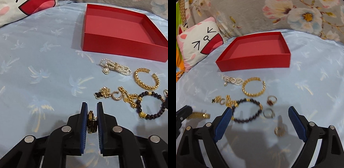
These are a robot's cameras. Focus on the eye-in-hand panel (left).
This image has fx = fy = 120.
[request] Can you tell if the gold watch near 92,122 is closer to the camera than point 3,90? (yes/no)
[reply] yes
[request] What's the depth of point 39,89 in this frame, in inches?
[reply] 7.7 inches
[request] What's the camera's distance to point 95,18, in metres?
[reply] 0.408 metres
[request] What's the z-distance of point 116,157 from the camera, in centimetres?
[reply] 13.9 centimetres
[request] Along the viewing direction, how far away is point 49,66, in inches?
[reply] 9.2 inches
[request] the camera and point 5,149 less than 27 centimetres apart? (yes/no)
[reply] yes
